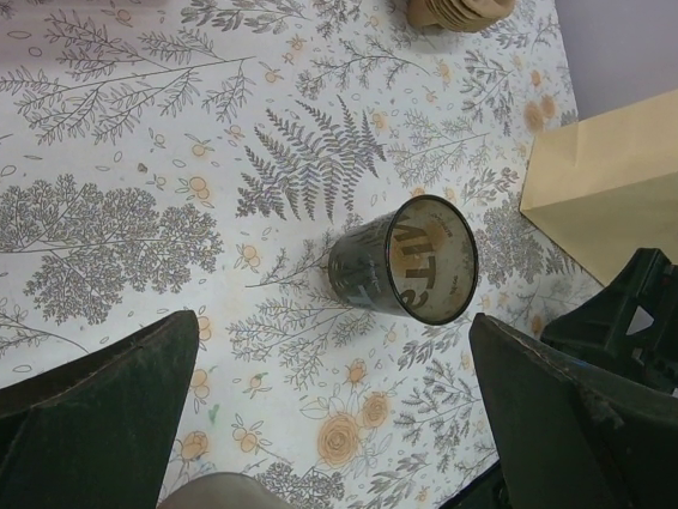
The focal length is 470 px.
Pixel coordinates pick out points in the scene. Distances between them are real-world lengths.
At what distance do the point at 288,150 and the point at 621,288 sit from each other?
31.4 centimetres

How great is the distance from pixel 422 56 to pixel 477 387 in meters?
0.335

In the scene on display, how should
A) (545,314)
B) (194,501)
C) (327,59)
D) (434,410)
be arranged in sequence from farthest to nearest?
(545,314), (434,410), (327,59), (194,501)

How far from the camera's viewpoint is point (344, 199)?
39.8 cm

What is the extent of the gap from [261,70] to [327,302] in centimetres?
18.8

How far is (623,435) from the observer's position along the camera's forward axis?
0.232 feet

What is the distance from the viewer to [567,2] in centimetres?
64.7

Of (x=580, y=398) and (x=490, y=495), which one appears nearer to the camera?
(x=580, y=398)

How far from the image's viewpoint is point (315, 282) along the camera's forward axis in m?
0.373

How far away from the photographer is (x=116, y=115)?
0.301 metres

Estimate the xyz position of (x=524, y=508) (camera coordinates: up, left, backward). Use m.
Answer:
(-0.059, -0.043, -0.107)

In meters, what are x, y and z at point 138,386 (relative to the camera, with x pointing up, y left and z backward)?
(-0.030, 0.046, -0.106)

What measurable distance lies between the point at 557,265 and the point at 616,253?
6.7 centimetres

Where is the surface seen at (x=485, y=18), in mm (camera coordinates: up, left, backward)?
(211, -132, -424)

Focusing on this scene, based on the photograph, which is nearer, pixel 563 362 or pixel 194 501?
pixel 563 362

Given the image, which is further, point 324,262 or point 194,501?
point 324,262

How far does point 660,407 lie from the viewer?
0.075 meters

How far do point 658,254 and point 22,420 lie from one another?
464mm

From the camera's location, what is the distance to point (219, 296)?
1.073 feet

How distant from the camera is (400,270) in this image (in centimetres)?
39.7

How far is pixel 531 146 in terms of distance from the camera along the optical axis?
0.566m

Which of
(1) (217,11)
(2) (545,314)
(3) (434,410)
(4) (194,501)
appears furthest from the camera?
(2) (545,314)

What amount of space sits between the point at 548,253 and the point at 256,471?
0.419 meters
